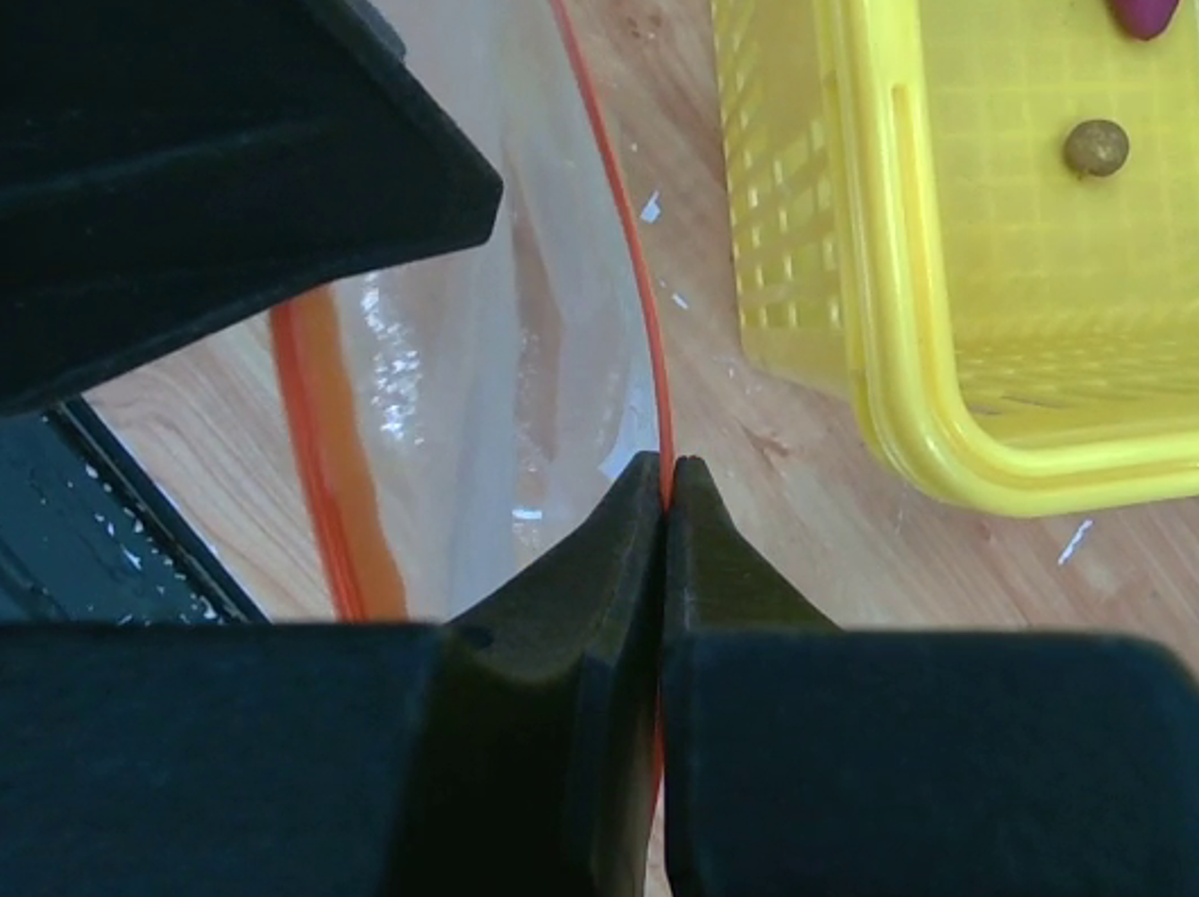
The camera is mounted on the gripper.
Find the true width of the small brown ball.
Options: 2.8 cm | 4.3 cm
2.8 cm
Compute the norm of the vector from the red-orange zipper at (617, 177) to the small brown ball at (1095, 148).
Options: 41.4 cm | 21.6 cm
21.6 cm
